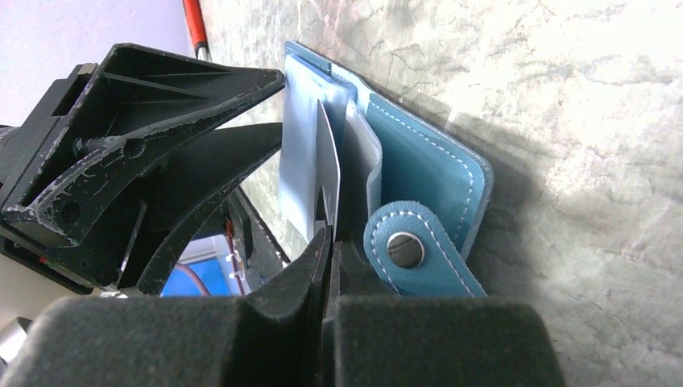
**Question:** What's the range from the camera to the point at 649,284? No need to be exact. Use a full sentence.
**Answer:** The estimated depth of the point at 649,284 from the camera is 0.07 meters.

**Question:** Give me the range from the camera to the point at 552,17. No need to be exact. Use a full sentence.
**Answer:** The range from the camera to the point at 552,17 is 0.07 meters.

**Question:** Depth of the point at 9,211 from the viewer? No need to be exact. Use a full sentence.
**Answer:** The z-distance from the camera to the point at 9,211 is 0.11 meters.

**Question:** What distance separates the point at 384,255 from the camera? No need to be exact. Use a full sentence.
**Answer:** From where the picture was taken, the point at 384,255 is about 0.09 meters away.

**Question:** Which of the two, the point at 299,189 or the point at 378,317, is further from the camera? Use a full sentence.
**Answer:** In terms of distance to the camera, between the point at 299,189 and the point at 378,317 the larger belongs to the point at 299,189.

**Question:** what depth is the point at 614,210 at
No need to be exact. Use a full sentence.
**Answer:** The point at 614,210 is at a depth of 0.07 meters.

